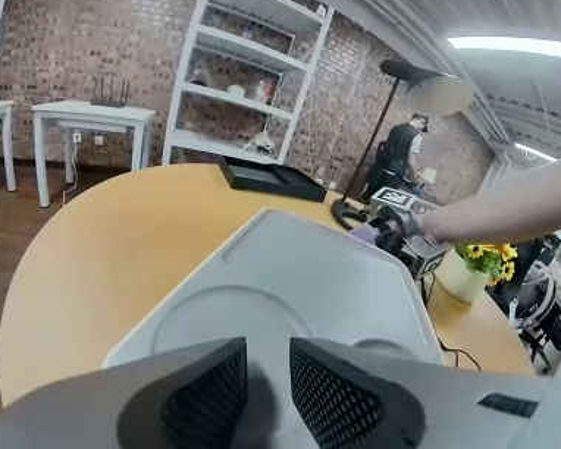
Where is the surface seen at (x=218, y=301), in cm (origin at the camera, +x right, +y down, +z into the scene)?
(-3.9, 4.9, 13.4)

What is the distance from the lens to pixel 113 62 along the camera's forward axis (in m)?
1.471

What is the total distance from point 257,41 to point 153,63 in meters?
1.034

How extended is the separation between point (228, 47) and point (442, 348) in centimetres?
222.2

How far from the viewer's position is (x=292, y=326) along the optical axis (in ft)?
0.444

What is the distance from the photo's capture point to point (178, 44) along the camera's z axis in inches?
63.60

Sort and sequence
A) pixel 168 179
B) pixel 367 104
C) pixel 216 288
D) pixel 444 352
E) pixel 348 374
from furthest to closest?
pixel 367 104 > pixel 168 179 > pixel 444 352 > pixel 216 288 > pixel 348 374

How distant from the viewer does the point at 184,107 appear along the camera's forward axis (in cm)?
193.7

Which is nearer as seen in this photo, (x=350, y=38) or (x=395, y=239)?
(x=395, y=239)

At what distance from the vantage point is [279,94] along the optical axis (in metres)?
2.158

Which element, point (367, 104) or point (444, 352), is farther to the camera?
point (367, 104)

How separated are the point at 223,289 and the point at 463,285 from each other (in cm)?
51.5

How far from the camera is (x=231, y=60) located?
6.060ft

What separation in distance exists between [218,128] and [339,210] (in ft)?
6.500

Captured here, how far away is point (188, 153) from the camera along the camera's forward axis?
2163 mm

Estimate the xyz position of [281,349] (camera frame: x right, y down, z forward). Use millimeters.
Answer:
(1, 72, 117)

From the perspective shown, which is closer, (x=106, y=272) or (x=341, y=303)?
(x=341, y=303)

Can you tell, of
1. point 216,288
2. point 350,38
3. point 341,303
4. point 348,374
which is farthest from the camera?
point 350,38

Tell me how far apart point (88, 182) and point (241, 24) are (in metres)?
2.130

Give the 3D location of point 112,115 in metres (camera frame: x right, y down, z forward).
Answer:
(-1.075, -0.707, 1.126)

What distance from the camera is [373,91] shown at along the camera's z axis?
2.470 meters

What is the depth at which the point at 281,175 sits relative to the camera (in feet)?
2.425

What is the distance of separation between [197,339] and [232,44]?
6.369 feet
